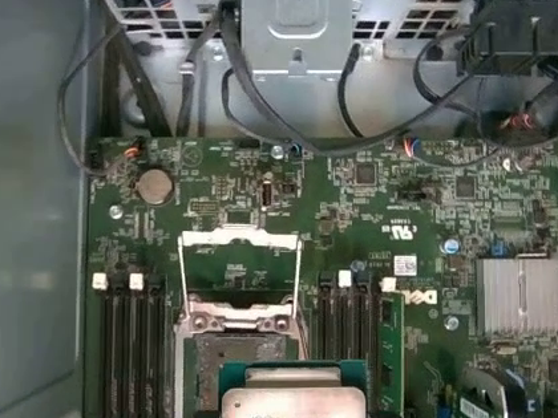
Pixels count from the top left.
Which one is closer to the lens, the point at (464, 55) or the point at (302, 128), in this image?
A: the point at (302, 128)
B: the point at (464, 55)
B
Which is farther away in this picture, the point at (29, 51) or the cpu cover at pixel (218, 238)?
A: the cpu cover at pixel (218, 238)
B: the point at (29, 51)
A
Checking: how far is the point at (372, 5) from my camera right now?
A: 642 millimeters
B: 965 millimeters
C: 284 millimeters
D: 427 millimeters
C
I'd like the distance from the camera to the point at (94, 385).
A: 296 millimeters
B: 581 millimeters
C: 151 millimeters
A
